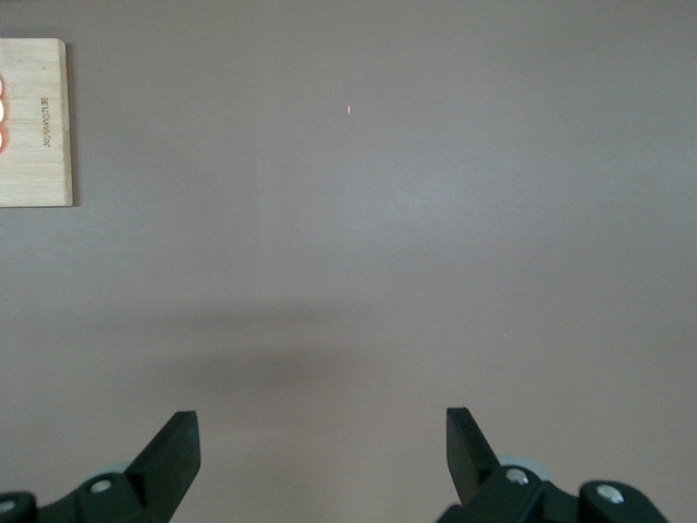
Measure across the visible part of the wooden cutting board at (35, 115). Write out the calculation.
True size ≈ 23.7 cm
Endpoints: (35, 39), (35, 206)
Apparent size = 206 - 39 = 167 px
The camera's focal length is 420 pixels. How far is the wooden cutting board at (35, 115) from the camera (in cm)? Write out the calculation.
Distance = focal length * true size / apparent size = 420 * 23.7 / 167 = 59.6 cm
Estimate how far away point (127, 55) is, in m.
0.61
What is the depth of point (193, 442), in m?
0.15
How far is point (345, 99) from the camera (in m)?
0.62
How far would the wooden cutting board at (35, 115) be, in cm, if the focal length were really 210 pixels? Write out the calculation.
Distance = focal length * true size / apparent size = 210 * 23.7 / 167 = 29.8 cm
